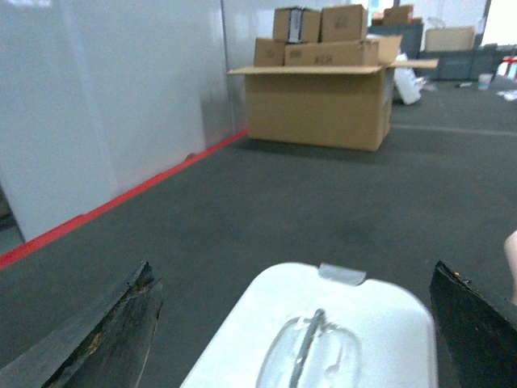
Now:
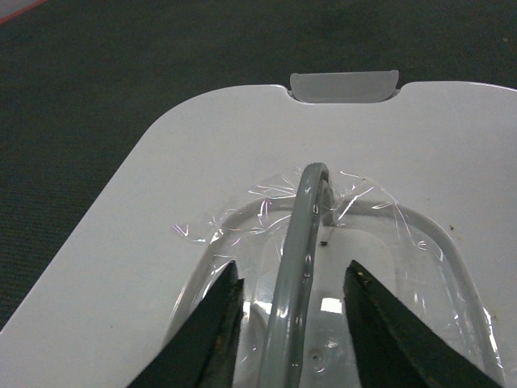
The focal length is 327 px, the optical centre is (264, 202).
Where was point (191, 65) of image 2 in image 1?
[274, 238]
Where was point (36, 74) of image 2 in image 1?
[197, 228]
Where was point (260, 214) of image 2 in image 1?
[298, 323]
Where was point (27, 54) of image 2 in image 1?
[187, 211]
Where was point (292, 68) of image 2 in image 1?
[325, 249]
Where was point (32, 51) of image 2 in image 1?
[190, 209]
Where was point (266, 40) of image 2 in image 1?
[314, 232]
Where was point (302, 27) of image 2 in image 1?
[334, 227]
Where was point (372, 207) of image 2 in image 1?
[339, 329]
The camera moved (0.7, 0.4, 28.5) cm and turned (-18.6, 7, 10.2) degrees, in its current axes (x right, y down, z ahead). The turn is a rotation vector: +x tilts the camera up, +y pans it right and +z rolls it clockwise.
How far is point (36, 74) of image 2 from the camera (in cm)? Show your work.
Match in image 1: (197, 228)
Lens distortion: small
Without the rotation = (197, 228) rotated by (18.6, -7, -10.2) degrees = (148, 136)
Parallax in x = 148 - 36 = 112 px
Pixels from centre = 148 - 264 = -116 px
Depth = (focal length · move right - pixels from centre · move ahead) / parallax = (327 · 0.7 - (-116) · 28.5) / 112 = (228.9 - (-3306)) / 112 = 3534.9 / 112 = 31.6 cm
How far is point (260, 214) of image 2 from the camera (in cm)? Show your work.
Match in image 1: (298, 323)
Lens distortion: small
Without the rotation = (298, 323) rotated by (18.6, -7, -10.2) degrees = (267, 208)
Parallax in x = 267 - 260 = 7 px, too small to triangulate
Estimated depth ≈ 13.8 cm
